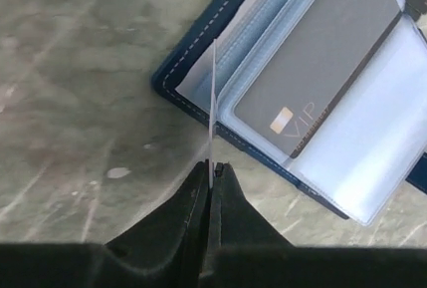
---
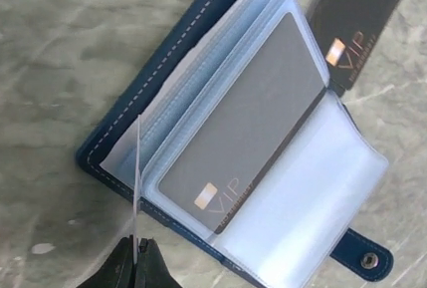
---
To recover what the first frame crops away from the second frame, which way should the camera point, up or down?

Up.

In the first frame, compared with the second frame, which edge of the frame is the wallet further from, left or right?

Left.

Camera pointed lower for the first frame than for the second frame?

Yes.

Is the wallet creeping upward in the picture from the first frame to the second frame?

No.

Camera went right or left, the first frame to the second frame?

Right.

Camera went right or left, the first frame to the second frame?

Right.

